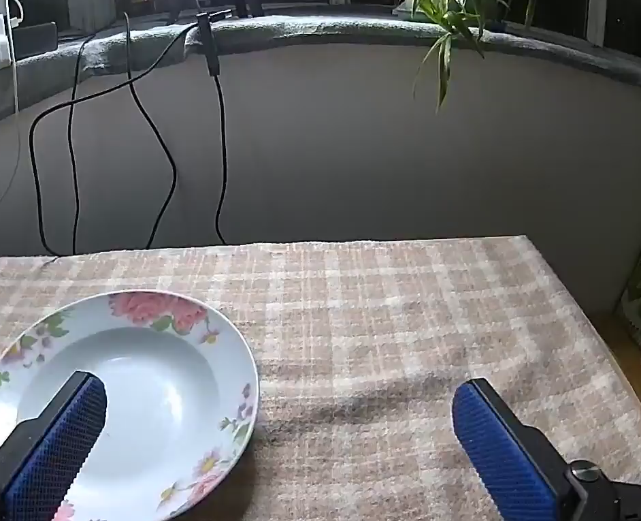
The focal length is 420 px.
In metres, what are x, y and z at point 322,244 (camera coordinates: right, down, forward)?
(0.002, -0.015, 0.386)

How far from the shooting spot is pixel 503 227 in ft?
1.776

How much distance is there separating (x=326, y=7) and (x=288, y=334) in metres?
0.960

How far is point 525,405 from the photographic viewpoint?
236 mm

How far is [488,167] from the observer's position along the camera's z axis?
19.33 inches

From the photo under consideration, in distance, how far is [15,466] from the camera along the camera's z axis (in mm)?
58

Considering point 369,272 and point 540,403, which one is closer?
point 540,403

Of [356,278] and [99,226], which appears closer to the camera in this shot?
[356,278]

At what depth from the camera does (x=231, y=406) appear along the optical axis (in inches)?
8.39

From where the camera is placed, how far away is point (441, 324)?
0.986 ft

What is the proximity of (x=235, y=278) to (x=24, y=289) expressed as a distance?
20.5 cm

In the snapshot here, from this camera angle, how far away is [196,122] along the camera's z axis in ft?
1.443

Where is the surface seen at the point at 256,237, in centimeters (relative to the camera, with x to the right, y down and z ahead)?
(-8.0, -2.9, 52.7)

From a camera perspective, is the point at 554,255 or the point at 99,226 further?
the point at 554,255

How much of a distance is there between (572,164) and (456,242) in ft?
0.872

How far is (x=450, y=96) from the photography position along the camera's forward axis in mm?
440

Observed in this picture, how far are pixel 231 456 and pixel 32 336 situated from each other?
0.549ft

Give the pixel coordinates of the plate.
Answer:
(116,409)
